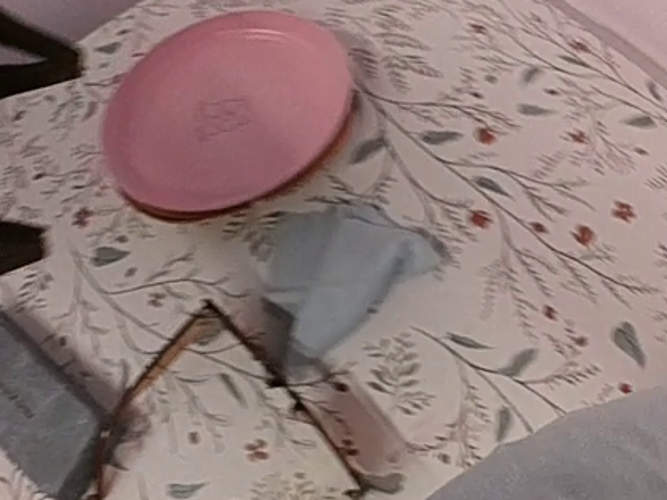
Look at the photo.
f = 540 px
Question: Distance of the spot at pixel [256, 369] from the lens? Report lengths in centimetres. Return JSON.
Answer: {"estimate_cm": 33.2}

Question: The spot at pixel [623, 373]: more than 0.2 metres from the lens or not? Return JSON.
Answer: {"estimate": true}

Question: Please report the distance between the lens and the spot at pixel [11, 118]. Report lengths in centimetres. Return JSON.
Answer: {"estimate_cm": 48.3}

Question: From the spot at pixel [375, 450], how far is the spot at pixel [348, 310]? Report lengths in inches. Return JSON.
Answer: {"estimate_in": 3.4}

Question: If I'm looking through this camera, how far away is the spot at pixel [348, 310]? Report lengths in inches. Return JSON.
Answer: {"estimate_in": 12.9}

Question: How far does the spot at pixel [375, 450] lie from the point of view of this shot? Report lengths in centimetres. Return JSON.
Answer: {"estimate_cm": 30.0}

